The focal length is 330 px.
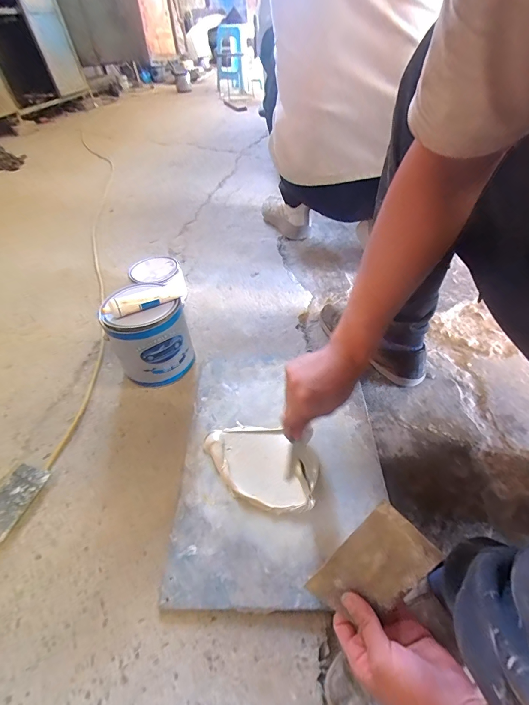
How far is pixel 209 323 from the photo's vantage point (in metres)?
0.843

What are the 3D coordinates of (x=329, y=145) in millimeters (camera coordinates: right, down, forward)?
(132, -421, 679)

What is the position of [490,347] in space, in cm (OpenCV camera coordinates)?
(51.6, -1.2, 76.3)

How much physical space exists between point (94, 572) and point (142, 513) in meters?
0.092

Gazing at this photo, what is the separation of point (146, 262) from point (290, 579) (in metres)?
0.779

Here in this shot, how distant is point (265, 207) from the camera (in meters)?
1.271

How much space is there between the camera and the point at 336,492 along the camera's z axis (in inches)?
20.55

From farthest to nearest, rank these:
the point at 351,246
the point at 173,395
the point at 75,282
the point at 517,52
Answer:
1. the point at 351,246
2. the point at 75,282
3. the point at 173,395
4. the point at 517,52

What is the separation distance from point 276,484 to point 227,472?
8.2 cm

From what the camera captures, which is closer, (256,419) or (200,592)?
(200,592)

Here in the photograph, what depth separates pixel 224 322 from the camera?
2.766ft

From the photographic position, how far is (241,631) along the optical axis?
0.418 meters

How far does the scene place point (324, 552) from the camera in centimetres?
46.4

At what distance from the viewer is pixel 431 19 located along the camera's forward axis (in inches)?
22.13

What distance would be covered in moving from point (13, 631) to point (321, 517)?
1.395 feet

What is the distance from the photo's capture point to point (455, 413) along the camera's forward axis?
0.642 meters

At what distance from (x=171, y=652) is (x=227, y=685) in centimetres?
7.6

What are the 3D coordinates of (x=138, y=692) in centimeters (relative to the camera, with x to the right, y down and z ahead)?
(-14.4, 38.9, 38.1)

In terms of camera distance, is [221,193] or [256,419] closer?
[256,419]

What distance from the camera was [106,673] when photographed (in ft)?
1.291

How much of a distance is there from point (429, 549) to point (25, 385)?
2.581 ft

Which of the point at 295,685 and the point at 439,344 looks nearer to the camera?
the point at 295,685

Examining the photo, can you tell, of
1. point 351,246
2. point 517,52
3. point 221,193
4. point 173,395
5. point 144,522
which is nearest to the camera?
point 517,52
